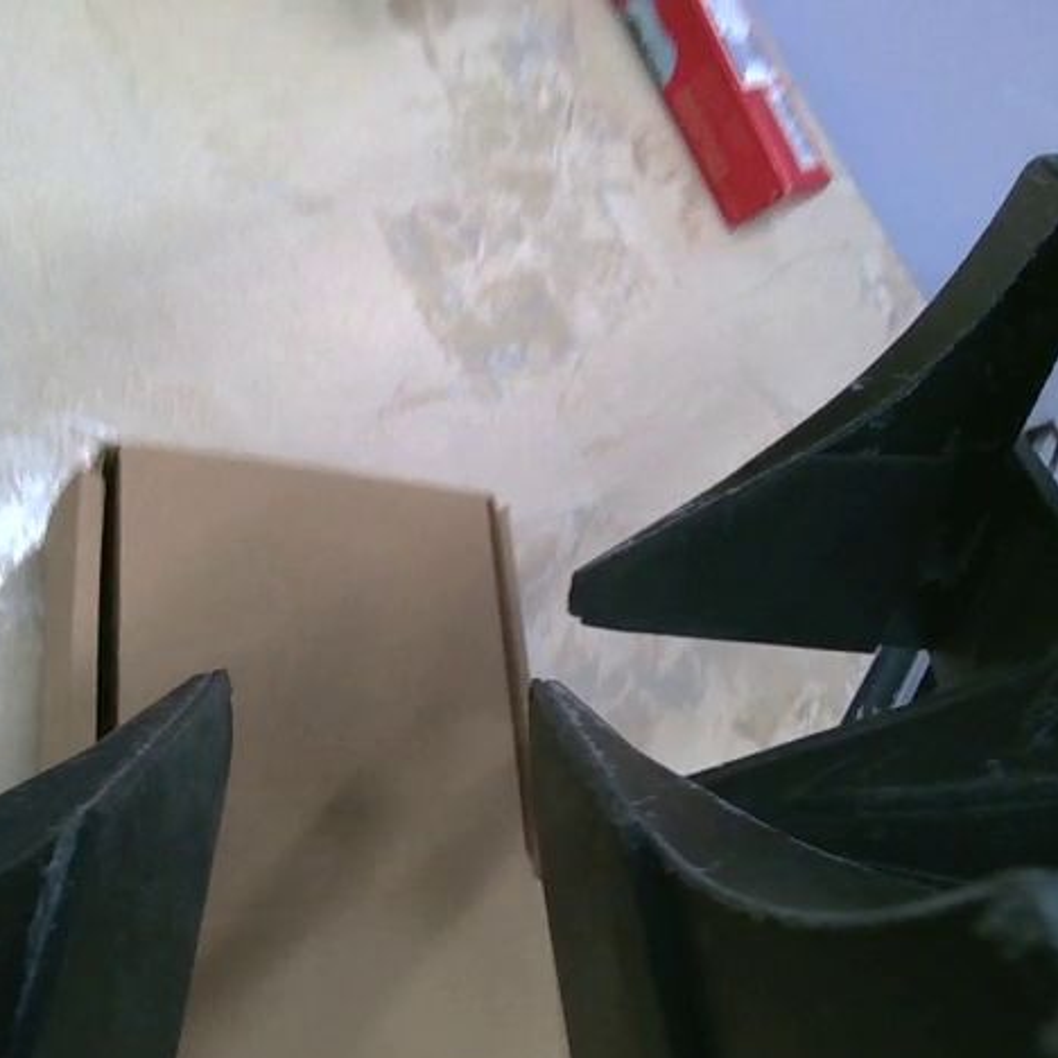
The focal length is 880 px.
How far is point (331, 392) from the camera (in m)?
0.301
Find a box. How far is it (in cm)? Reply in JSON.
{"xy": [724, 89], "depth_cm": 44.3}
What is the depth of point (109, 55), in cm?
28.7
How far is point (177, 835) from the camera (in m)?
0.115
